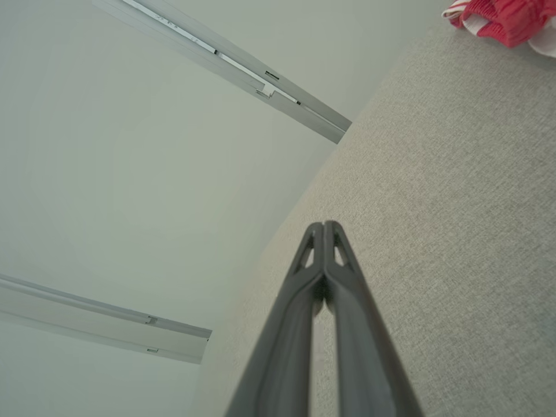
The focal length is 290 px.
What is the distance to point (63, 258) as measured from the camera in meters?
0.975

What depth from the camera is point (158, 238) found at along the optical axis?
3.111 feet

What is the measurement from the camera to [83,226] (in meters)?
0.905

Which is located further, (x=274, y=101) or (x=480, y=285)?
(x=274, y=101)

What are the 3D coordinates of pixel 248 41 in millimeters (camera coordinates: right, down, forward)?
(-68, -382, 657)

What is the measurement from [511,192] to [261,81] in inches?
25.43

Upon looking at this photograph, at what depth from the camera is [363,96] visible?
0.709 meters

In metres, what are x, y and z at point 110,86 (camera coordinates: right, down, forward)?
(-0.380, -0.278, 0.687)

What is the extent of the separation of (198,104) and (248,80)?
5.38 inches

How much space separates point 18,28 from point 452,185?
830 millimetres

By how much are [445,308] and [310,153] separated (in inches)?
26.13

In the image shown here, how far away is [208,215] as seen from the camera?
35.68 inches

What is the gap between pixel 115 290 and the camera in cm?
107.3

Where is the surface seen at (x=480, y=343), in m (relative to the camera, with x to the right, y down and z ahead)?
(0.110, 0.074, 0.141)

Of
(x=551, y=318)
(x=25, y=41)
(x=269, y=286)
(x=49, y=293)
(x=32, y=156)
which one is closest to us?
(x=551, y=318)

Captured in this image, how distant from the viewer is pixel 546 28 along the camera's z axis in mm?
151

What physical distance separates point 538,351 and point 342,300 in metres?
0.124

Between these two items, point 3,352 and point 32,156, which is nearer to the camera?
point 32,156

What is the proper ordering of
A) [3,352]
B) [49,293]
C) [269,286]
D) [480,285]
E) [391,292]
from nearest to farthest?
[480,285], [391,292], [269,286], [3,352], [49,293]

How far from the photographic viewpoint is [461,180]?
0.616 feet

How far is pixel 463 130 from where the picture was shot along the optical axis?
20.2cm

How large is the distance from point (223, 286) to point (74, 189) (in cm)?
55.5

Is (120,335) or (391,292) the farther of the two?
(120,335)
